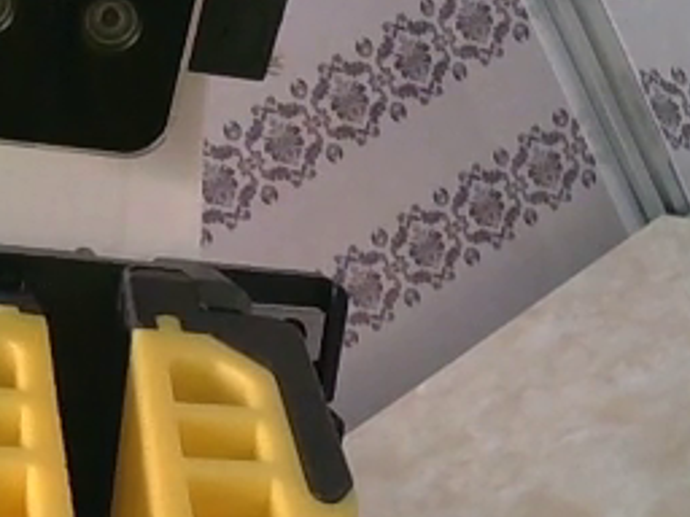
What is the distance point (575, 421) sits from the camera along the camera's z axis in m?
0.68

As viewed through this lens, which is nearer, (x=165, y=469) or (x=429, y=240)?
(x=165, y=469)

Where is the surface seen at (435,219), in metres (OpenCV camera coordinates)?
(0.068, -0.030, 0.860)

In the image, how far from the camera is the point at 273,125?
0.80 metres

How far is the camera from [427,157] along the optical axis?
0.85 m

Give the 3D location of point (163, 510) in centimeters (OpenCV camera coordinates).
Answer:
(-2.0, 2.8, 11.7)

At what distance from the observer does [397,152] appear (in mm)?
840

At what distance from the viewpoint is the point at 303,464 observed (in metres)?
0.13

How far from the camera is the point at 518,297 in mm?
897

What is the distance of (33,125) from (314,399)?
0.200ft

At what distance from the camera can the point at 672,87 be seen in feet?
2.77

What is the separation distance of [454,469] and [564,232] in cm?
28.5

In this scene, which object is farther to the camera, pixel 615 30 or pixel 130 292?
pixel 615 30

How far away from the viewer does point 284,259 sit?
0.81 metres

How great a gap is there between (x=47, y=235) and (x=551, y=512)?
485 millimetres

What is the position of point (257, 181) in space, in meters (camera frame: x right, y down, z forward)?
(-0.067, -0.057, 0.800)

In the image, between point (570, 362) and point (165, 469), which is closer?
point (165, 469)

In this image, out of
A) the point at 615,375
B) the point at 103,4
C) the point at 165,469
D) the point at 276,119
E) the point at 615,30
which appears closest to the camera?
the point at 165,469

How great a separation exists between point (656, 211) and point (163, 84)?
2.626 feet

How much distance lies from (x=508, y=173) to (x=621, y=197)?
104mm

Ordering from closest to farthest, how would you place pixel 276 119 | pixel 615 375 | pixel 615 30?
pixel 615 375 < pixel 276 119 < pixel 615 30

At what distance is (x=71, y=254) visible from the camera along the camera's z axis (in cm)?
16.8

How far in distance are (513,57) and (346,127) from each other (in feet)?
0.49
